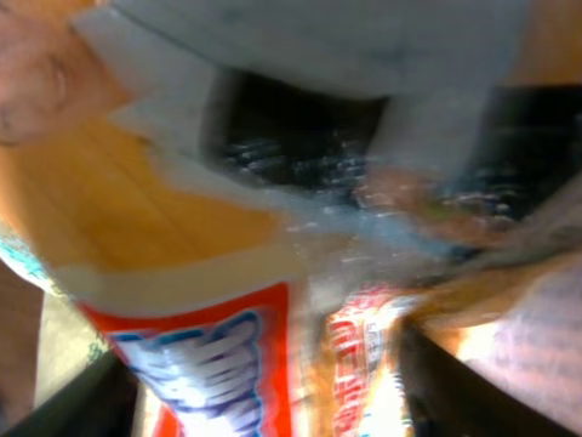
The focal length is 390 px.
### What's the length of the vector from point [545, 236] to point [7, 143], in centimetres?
9.3 cm.

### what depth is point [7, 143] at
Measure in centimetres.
4.6 cm.

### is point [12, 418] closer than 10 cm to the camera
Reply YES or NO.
NO.

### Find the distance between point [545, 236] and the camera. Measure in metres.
0.081 m.

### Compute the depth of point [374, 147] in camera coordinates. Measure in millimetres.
69 mm.

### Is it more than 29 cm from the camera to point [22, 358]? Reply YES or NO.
NO.

